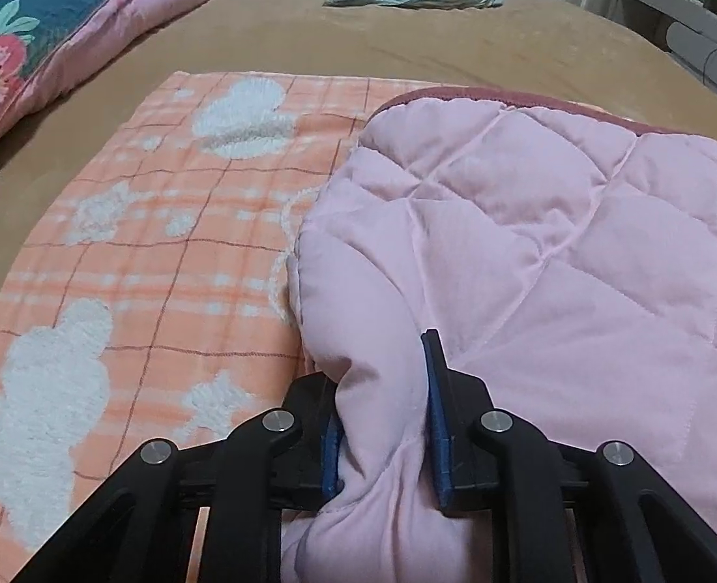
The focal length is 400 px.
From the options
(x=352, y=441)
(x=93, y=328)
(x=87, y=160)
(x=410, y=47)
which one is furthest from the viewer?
(x=410, y=47)

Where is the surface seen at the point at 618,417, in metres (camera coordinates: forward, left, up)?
(0.110, -0.086, -0.045)

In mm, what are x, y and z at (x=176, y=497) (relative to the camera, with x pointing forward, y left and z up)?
(62, 34, -39)

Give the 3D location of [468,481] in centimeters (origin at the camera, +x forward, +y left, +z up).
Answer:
(6.6, -1.9, -3.5)

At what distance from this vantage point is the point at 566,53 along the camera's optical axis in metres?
0.566

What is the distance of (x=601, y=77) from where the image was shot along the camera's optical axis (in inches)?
19.95

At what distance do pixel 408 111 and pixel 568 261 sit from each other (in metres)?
0.109

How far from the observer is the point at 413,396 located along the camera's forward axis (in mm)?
91

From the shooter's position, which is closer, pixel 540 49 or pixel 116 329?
pixel 116 329

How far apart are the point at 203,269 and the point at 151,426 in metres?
0.098

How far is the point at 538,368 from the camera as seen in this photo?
0.417 feet

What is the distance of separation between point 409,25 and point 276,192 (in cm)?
48.6

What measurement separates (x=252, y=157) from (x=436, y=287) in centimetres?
20.9

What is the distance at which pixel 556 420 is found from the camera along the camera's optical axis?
0.374 feet

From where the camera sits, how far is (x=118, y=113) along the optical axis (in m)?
0.342

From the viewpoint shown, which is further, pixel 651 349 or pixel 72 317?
pixel 72 317

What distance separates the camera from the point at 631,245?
15.2 centimetres

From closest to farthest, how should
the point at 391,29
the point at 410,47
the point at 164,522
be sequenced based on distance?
the point at 164,522, the point at 410,47, the point at 391,29

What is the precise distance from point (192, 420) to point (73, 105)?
0.434 meters

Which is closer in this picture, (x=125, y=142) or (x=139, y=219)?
(x=139, y=219)

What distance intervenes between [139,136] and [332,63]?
24.5cm

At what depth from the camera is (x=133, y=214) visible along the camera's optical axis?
250mm

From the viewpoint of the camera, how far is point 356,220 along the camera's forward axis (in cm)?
14.7
